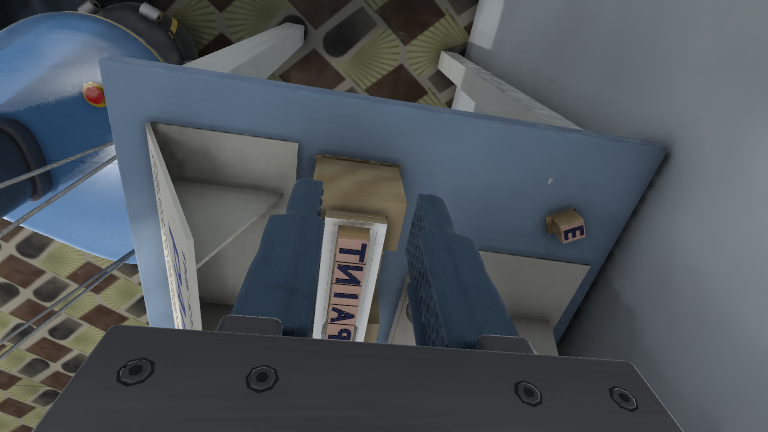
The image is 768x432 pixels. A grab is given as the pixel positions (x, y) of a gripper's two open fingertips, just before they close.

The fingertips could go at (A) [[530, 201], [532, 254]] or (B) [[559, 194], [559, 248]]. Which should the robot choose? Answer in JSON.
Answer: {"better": "B", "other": "misses"}

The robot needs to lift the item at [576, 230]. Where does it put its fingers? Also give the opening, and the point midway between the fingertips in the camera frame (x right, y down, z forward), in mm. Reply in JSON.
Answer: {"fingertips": [[527, 228], [598, 218]], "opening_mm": 70, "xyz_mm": [174, 7, 367]}

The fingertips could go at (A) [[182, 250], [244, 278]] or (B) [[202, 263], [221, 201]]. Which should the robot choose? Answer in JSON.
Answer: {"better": "A", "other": "finger_hits_object"}

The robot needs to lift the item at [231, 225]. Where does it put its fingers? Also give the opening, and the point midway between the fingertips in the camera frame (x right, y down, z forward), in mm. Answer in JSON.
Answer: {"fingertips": [[183, 254], [243, 257]], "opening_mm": 34, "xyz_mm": [-100, 23, 222]}

